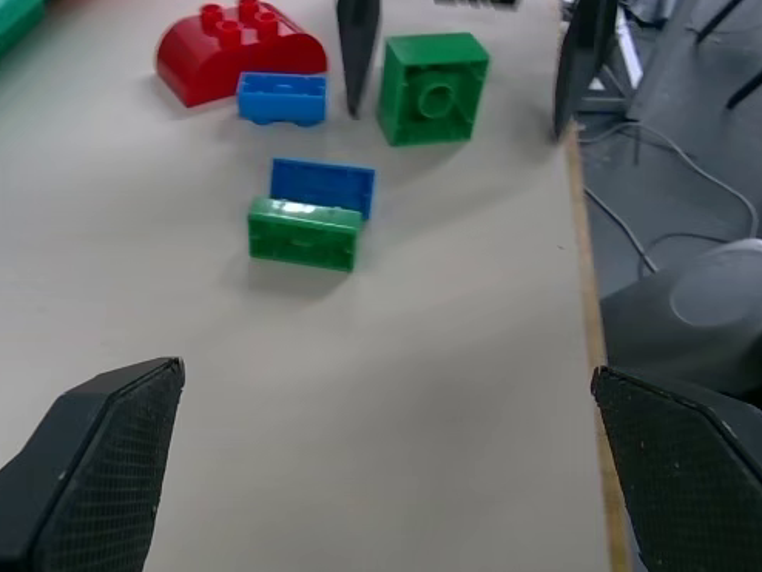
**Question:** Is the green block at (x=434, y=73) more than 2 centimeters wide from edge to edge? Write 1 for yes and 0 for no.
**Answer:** 1

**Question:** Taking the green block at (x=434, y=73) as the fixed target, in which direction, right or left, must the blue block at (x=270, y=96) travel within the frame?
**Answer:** Right.

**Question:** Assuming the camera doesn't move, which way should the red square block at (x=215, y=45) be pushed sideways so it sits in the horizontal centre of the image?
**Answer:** Right.

